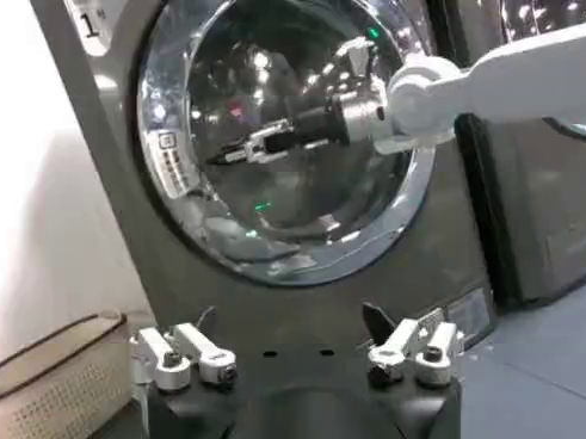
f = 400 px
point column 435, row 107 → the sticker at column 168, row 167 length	39.6 cm
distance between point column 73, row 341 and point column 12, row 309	44.1 cm
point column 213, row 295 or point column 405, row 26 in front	point column 213, row 295
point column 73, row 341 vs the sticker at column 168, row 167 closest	the sticker at column 168, row 167
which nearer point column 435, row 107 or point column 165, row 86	point column 435, row 107
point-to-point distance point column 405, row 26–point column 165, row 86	46.3 cm
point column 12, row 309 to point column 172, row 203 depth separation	79.9 cm
